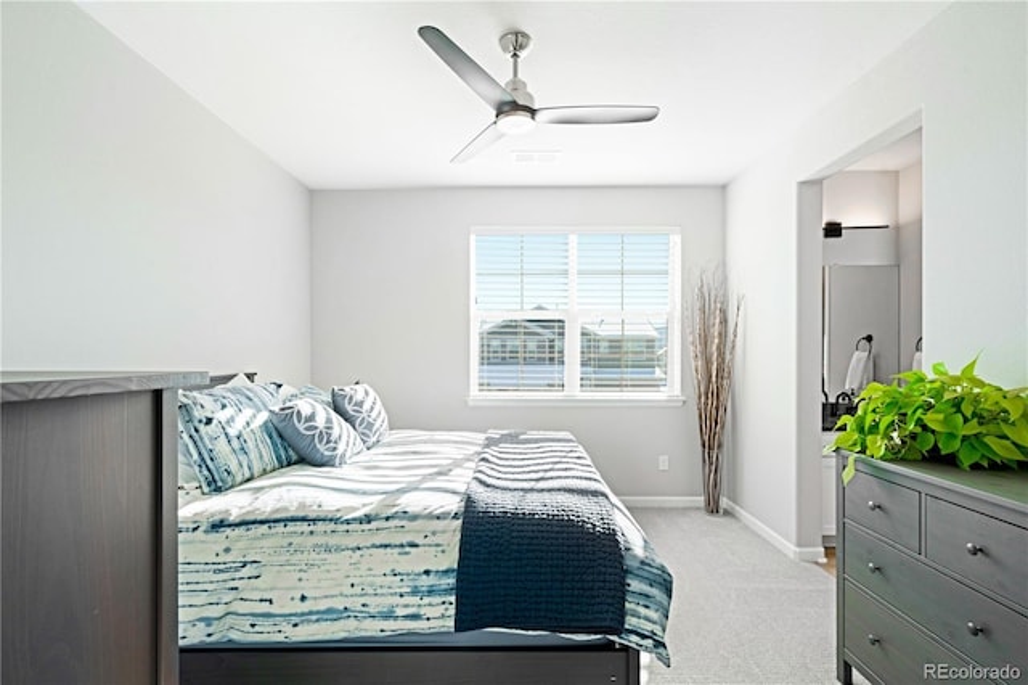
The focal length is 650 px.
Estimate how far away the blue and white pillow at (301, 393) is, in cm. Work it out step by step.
Edge pixels: (277, 393), (330, 395)
Actual size ≈ 28.6 cm
Apparent size = √((330 - 277)² + (395 - 393)²) = 53 px
Depth = focal length × actual size / apparent size = 650 × 28.6 / 53 = 350.8 cm
